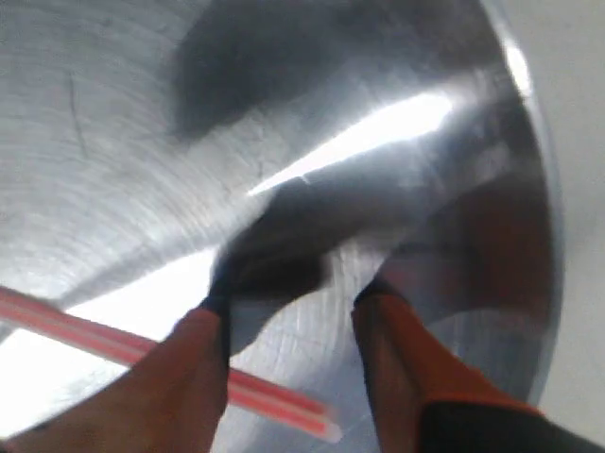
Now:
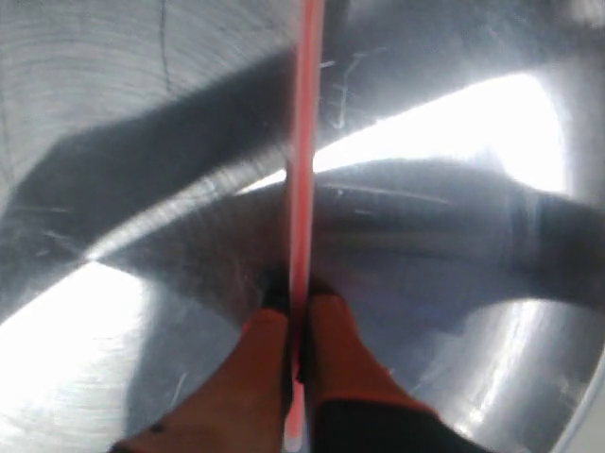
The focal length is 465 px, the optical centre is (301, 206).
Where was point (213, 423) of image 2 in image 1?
on the gripper
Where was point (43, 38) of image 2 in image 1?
out of view
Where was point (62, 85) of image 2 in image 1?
out of view
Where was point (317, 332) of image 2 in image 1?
on the gripper
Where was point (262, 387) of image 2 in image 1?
on the gripper
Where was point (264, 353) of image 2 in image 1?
on the gripper
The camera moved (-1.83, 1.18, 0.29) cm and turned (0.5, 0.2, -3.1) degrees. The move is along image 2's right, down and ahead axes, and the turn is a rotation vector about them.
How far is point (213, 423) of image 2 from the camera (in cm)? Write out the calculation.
Match in image 1: it moves with the camera, so can't triangulate
Estimated depth ≈ 6.5 cm
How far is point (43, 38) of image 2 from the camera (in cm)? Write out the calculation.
Match in image 1: out of view, so can't triangulate
Estimated depth ≈ 9.4 cm
